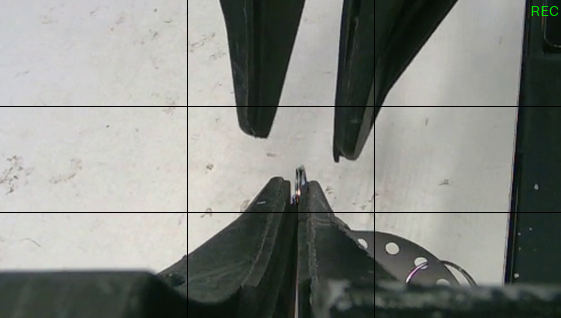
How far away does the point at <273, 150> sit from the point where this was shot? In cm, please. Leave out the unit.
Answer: 34.0
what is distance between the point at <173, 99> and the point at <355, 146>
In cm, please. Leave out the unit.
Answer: 26.3
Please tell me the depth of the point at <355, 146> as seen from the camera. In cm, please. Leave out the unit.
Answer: 16.1
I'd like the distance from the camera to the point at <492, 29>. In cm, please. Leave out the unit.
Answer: 36.4
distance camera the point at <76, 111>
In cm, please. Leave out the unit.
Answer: 41.4
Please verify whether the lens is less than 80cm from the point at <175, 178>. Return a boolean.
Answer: True
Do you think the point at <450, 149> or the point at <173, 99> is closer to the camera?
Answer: point at <450, 149>
